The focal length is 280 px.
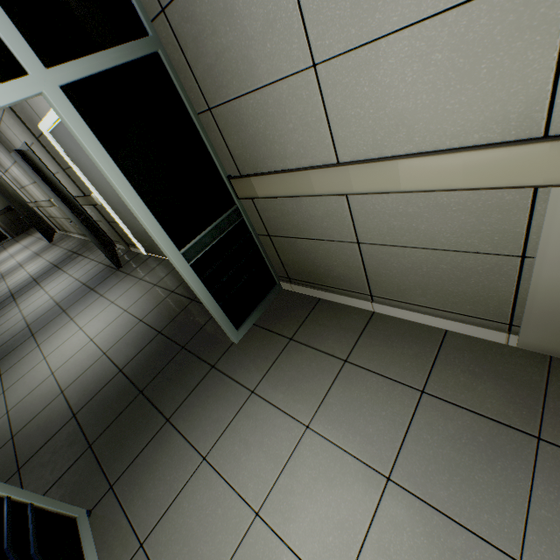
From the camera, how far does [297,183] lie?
170cm

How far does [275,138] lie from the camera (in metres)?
1.63

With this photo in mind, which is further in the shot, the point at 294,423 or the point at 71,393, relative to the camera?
the point at 71,393

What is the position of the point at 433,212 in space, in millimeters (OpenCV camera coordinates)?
(752, -332, 1372)

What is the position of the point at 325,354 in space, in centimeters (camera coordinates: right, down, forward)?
(34, 55, 204)

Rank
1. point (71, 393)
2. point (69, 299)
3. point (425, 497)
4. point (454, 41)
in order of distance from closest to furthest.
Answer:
point (454, 41)
point (425, 497)
point (71, 393)
point (69, 299)

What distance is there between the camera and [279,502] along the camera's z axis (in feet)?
4.84

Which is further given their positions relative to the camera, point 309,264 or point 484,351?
point 309,264

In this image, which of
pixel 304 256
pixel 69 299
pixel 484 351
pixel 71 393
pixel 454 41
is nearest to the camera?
pixel 454 41

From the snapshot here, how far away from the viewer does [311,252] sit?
2.16 meters

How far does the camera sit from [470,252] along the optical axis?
1402mm

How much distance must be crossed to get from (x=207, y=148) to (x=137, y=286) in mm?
2830

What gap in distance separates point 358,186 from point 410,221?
13.2 inches

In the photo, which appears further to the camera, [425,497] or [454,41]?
[425,497]

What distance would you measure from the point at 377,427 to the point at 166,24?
8.24 feet

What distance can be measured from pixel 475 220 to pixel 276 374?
5.11 feet

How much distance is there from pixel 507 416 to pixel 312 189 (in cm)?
156

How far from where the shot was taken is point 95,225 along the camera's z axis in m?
5.60

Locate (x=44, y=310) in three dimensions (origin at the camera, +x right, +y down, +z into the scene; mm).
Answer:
(-4040, 517, 4797)

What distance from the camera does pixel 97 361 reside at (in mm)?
3057

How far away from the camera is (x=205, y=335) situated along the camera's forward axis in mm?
2711

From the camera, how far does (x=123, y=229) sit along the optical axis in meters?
4.79

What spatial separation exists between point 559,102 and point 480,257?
0.68m
